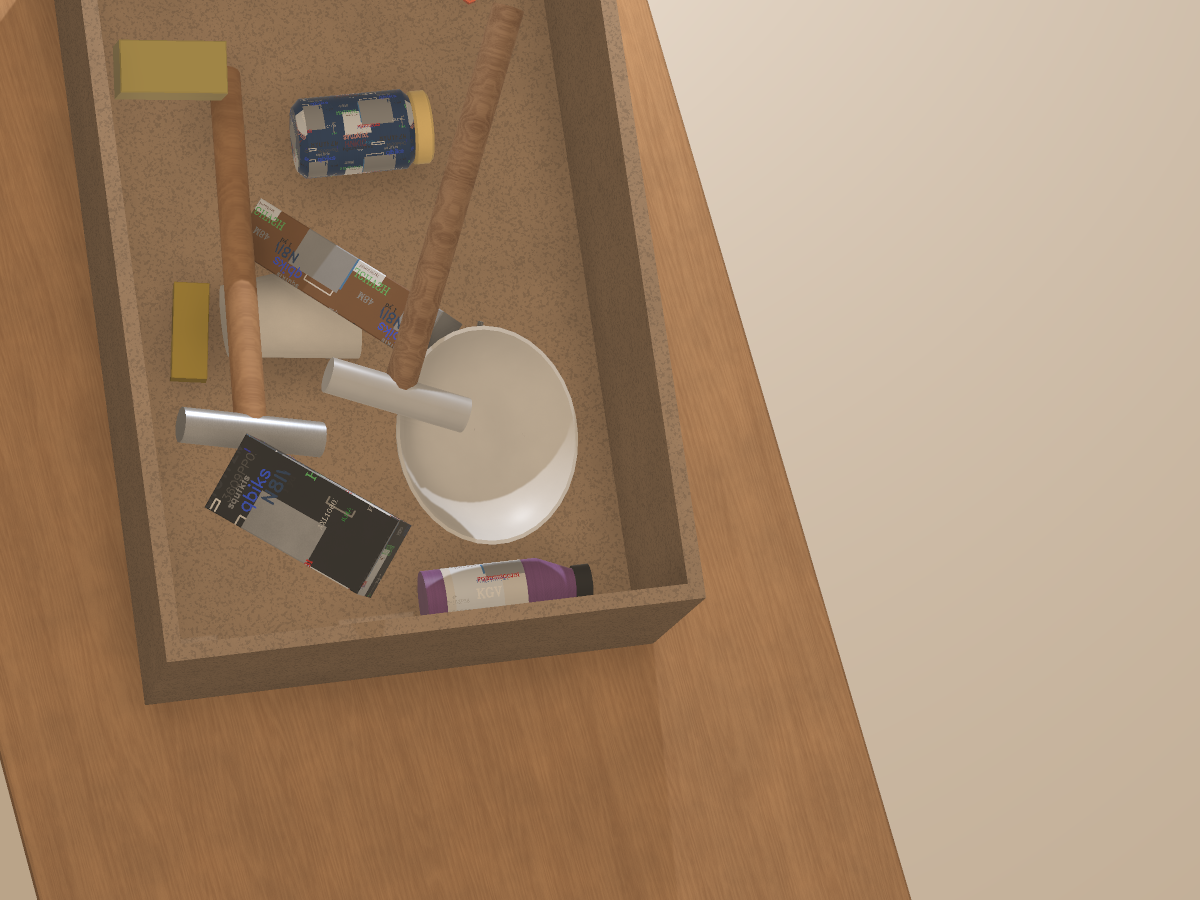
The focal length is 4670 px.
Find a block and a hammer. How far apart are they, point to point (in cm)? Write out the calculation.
Block: at (170, 70), depth ≈ 359.3 cm
Hammer: at (437, 252), depth ≈ 346.8 cm
Difference across the image ≈ 25.5 cm
Depth difference = 359.3 − 346.8 = 12.5 cm
Distance = √(difference across the image² + depth difference²) = √(25.5² + 12.5²) = 28.4 cm
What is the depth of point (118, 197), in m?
3.424
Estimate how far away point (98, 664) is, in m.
3.576
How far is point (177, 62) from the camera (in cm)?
359.5
